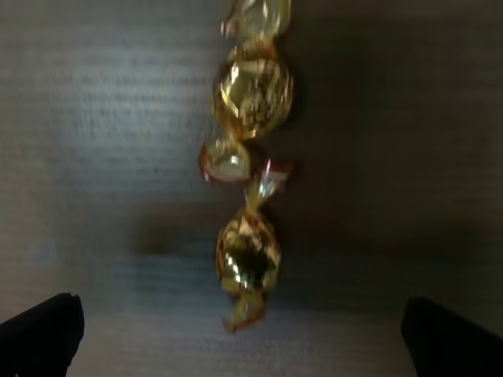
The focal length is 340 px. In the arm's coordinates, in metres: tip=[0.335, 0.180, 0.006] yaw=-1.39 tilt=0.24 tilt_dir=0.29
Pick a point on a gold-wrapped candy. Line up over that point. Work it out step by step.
Gold-wrapped candy: at (246, 245)
Where the gripper would land: (248, 285)
Error right in the picture ~ -0.001 m
Error up in the picture ~ 0.012 m
Picture right, in the arm's axes = (cos(yaw), sin(yaw)) = (cos(-1.39), sin(-1.39)) = (0.180, -0.984)
Picture up, in the arm's axes = (-sin(yaw), cos(yaw)) = (0.984, 0.180)
Move = error right * picture right + error up * picture up = -0.001 * (0.180, -0.984) + 0.012 * (0.984, 0.180) = (0.012, 0.003) m
Target = tip + move = (0.335, 0.180) + (0.012, 0.003) = (0.347, 0.183) m
Length of the move = sqrt(0.012**2 + 0.003**2) = 0.012 m
Lined up before moving (within 0.02 m)? 0.012 < 0.02, so yes
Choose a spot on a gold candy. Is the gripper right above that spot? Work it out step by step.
Gold candy: at (254, 80)
Where the gripper would land: (248, 285)
Error right in the picture ~ 0.000 m
Error up in the picture ~ 0.061 m
Picture right, in the arm's axes = (cos(yaw), sin(yaw)) = (cos(-1.39), sin(-1.39)) = (0.180, -0.984)
Picture up, in the arm's axes = (-sin(yaw), cos(yaw)) = (0.984, 0.180)
Move = error right * picture right + error up * picture up = 0.000 * (0.180, -0.984) + 0.061 * (0.984, 0.180) = (0.060, 0.011) m
Target = tip + move = (0.335, 0.180) + (0.060, 0.011) = (0.395, 0.191) m
Length of the move = sqrt(0.060**2 + 0.011**2) = 0.061 m
Lined up (within 0.02 m)? 0.061 >= 0.02, so no
